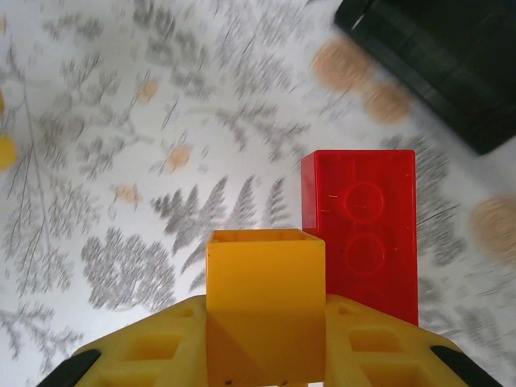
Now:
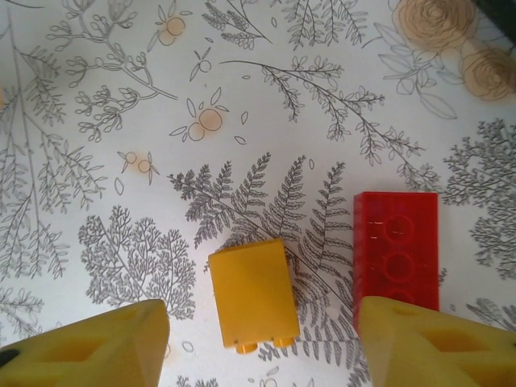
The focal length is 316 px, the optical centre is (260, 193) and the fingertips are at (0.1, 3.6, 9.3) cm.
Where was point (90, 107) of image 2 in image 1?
[87, 154]
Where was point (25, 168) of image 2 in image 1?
[38, 206]
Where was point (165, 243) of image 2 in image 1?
[150, 254]
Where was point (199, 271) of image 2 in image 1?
[177, 273]
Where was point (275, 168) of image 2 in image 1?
[231, 187]
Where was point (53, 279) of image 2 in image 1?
[62, 292]
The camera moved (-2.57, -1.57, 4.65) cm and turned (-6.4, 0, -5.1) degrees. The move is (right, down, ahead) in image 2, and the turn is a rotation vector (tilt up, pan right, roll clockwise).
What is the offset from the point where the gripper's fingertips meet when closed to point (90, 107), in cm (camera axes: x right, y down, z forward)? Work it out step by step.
Same point in image 1: (87, 154)
Lens distortion: small
Corrected for the turn = (87, 154) rotated by (6.4, 0, 5.1) degrees = (89, 102)
Parallax in y = 102 - 107 = -5 px, too small to triangulate
Estimated depth ≈ 17.4 cm
Right of the camera ≈ -9.5 cm
Down from the camera ≈ -4.8 cm
Offset = (right, down, depth) - fingertips = (-9.5, -4.8, 17.4) - (0.1, 3.6, 9.3) = (-9.6, -8.4, 8.1) cm
Between the fingers? no
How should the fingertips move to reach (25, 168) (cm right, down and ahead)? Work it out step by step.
Same point in image 1: (38, 206)
Lens distortion: small
Corrected for the turn = (38, 206) rotated by (6.4, 0, 5.1) degrees = (38, 151)
Parallax in y = 151 - 168 = -17 px
Pixels from centre = 151 - 193 = -42 px
Depth = (focal length × move down - pixels from centre × move ahead) / parallax = (316 × (-1.57) - (-42) × 4.65) / (-17) = (-496.12 - (-195.3)) / (-17) = -300.82 / (-17) = 17.7 cm
Right of the camera ≈ -13.4 cm
Down from the camera ≈ -1.4 cm
Offset = (right, down, depth) - fingertips = (-13.4, -1.4, 17.7) - (0.1, 3.6, 9.3) = (-13.5, -5.0, 8.4) cm
Between the fingers? no
